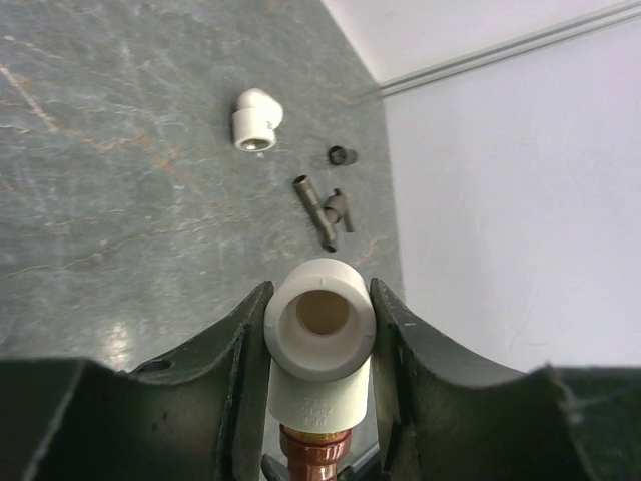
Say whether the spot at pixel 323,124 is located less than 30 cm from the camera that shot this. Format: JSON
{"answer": false}

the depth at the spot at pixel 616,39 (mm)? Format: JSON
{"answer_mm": 756}

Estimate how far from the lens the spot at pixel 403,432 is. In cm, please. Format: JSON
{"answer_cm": 7.9}

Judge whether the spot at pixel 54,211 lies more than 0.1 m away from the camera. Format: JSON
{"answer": true}

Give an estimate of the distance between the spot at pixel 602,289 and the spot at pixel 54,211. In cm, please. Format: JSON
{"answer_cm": 82.3}

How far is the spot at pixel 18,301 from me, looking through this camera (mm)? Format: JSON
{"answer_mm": 195}

